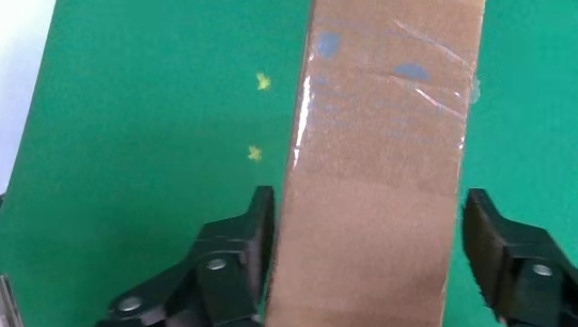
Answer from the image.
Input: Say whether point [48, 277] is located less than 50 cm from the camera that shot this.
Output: Yes.
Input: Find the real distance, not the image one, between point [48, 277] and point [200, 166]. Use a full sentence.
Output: distance from point [48, 277] to point [200, 166] is roughly 14.1 cm
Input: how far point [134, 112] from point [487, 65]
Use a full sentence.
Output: distance from point [134, 112] to point [487, 65] is roughly 28.7 cm
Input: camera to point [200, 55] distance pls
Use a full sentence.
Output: In camera coordinates, point [200, 55] has a depth of 38.4 cm.
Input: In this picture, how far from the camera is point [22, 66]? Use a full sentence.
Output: The camera is separated from point [22, 66] by 42.8 cm.
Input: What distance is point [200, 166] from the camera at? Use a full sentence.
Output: Point [200, 166] appears at a camera distance of 37.1 cm.
